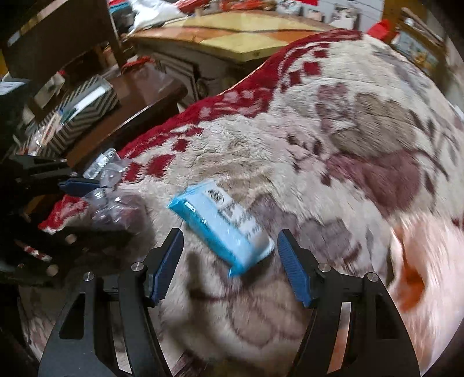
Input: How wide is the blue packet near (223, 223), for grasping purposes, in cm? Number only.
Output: 3.5
